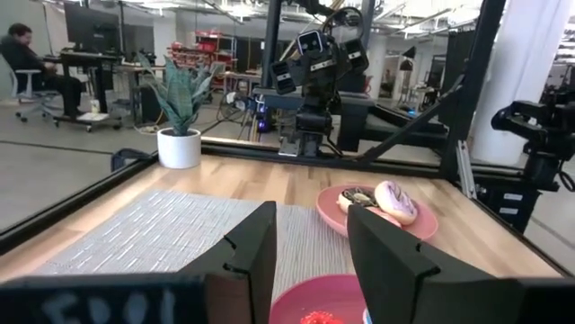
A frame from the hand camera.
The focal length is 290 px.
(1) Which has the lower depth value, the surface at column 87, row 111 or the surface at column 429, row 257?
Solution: It's the surface at column 429, row 257.
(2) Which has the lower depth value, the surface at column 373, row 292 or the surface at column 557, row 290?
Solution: It's the surface at column 557, row 290.
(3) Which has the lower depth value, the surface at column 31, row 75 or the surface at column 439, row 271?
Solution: It's the surface at column 439, row 271.
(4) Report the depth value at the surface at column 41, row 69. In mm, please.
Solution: Roughly 3289 mm.
